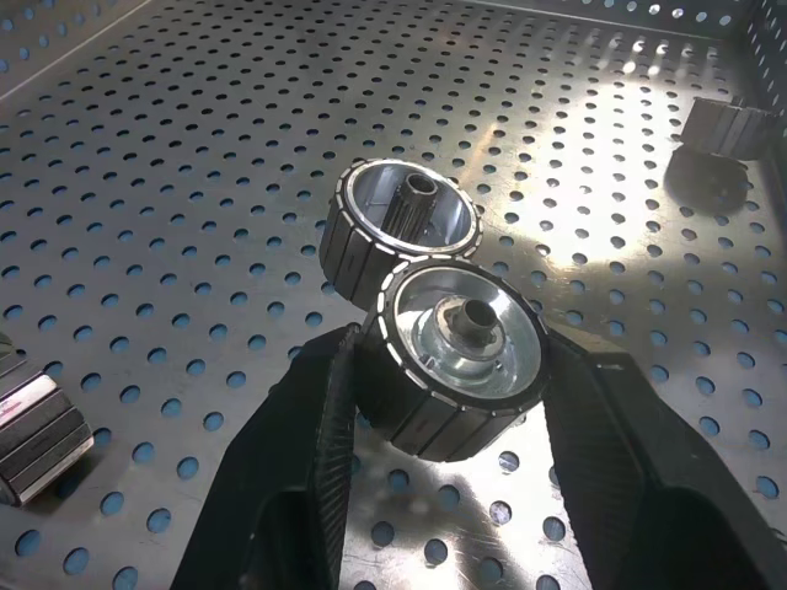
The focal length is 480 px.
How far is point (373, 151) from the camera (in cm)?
24.8
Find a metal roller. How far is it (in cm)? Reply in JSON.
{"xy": [397, 212], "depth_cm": 13.1}
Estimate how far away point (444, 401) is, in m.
0.086
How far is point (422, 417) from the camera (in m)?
0.092
